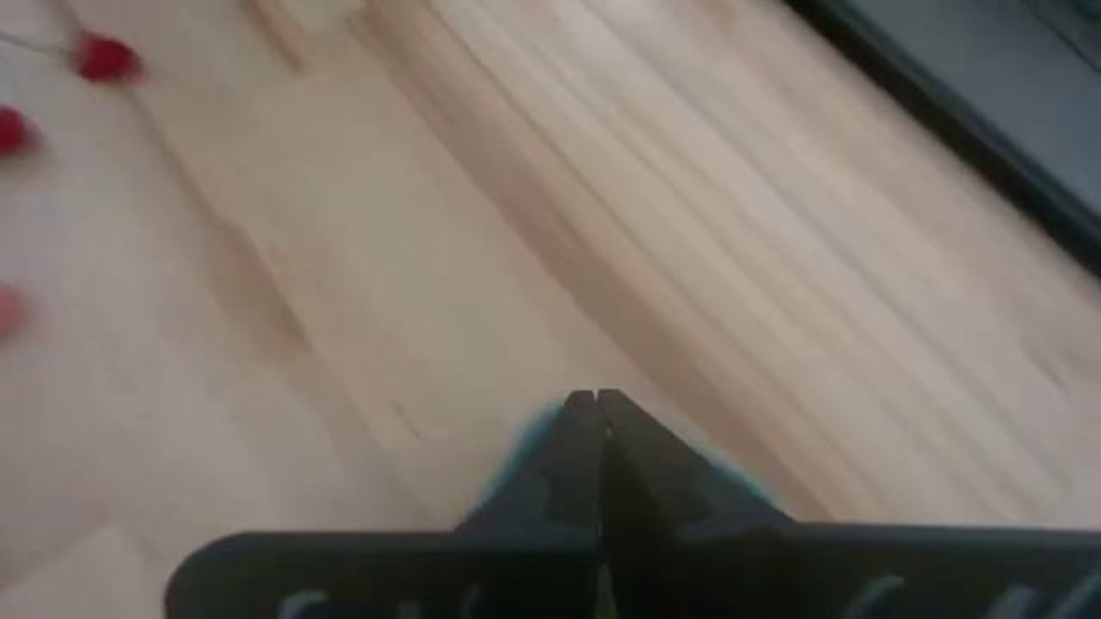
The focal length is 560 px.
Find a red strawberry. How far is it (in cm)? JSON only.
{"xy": [105, 59], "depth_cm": 27.4}
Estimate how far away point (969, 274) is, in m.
0.33
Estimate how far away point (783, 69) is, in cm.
37.1
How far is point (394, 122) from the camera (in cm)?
30.0
